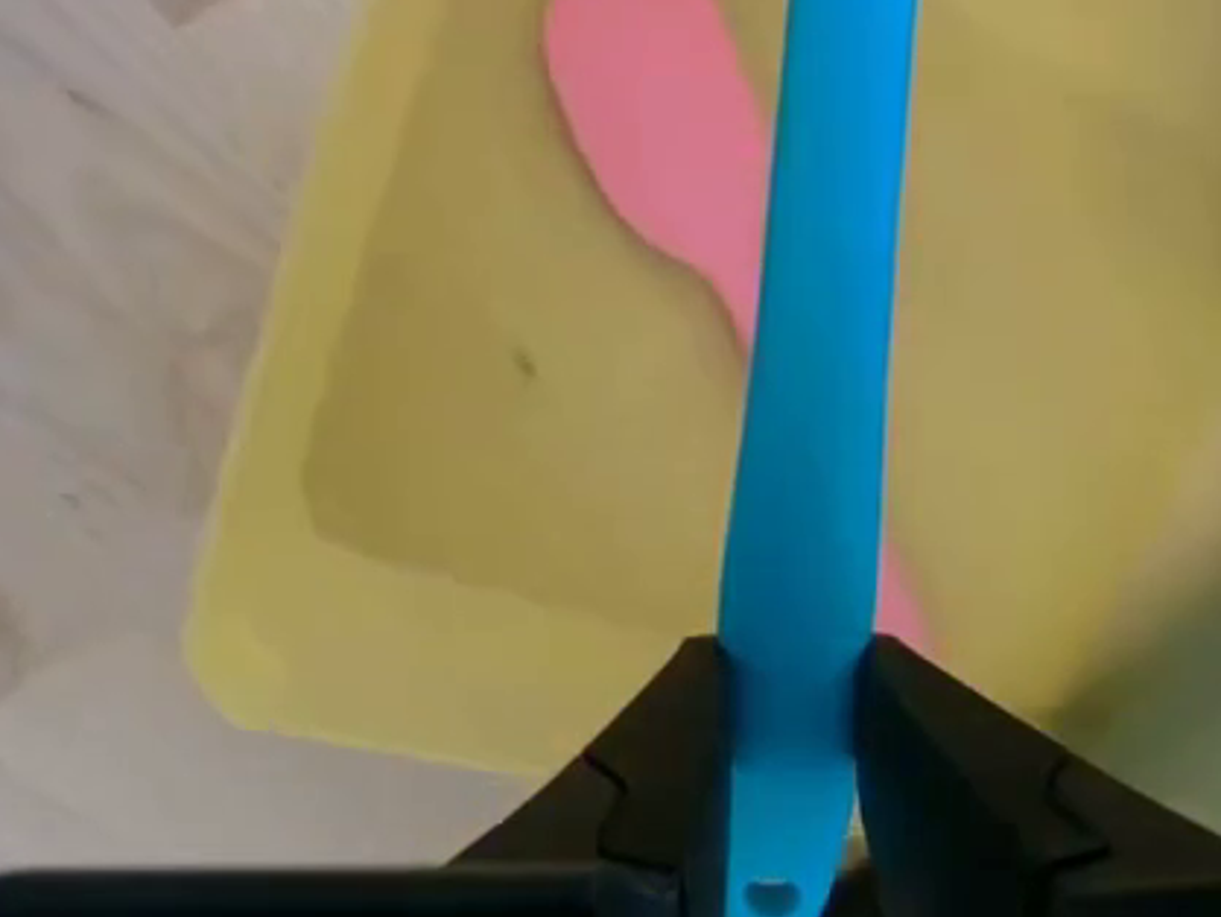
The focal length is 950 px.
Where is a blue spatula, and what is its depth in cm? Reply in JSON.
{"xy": [813, 334], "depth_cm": 9.6}
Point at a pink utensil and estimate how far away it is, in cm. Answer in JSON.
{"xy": [647, 129], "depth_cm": 21.2}
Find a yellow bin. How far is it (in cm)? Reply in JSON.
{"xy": [430, 454], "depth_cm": 22.4}
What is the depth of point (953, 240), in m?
0.242
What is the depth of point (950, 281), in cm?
24.6
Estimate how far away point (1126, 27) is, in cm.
23.5
